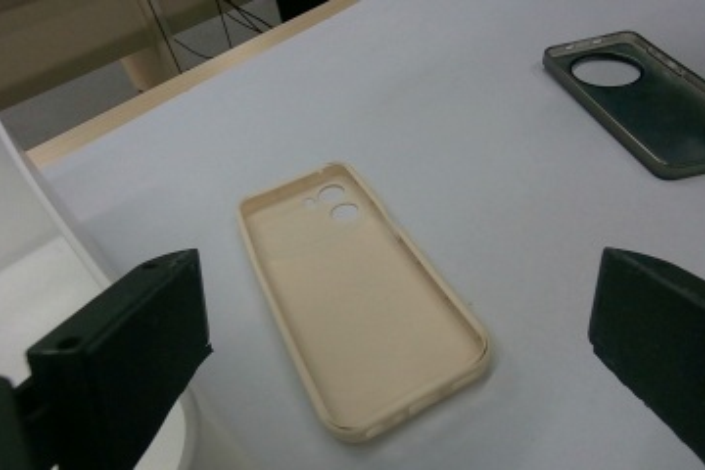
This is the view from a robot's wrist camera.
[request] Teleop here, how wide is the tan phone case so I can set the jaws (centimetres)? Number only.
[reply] 8.2
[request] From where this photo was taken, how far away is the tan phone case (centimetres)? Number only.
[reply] 22.4
